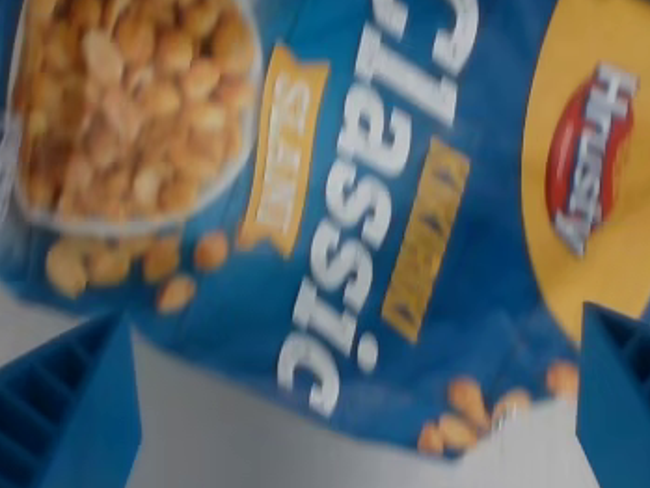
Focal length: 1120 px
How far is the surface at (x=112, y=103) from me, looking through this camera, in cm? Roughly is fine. It's 31cm away.
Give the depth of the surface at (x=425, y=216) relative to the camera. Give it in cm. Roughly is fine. I'd say 30cm.
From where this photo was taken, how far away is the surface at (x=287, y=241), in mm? Looks like 314mm.
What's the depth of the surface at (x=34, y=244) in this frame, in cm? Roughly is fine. I'd say 32cm.
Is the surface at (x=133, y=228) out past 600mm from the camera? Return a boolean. False
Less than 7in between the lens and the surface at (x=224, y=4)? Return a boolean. False
